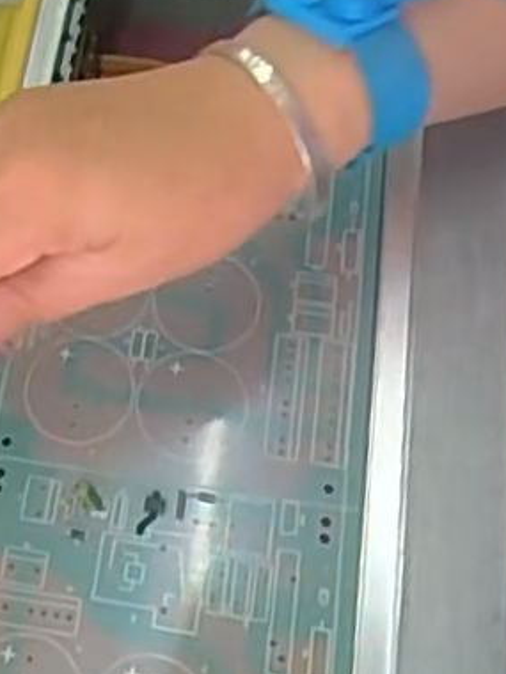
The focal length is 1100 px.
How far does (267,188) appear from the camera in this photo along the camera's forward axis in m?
0.289

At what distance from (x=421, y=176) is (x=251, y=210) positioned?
0.102m

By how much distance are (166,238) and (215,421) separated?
0.329 ft

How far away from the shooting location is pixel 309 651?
340 millimetres

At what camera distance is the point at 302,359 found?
1.214 feet

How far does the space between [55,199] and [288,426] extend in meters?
0.132

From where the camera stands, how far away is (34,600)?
1.120 ft

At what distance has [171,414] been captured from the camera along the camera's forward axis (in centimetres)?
36.2

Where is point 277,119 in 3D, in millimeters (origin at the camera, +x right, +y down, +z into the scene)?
(7, -57, 287)

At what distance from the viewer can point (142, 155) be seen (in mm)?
274

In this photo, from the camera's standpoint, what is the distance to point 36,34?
0.403 m

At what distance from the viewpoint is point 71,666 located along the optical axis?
0.336 m

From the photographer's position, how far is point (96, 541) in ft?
1.140

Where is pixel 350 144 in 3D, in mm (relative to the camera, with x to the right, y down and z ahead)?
(27, -53, 302)

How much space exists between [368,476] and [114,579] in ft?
0.276

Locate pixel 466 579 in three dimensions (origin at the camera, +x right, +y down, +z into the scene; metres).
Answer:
(0.060, 0.068, 0.338)
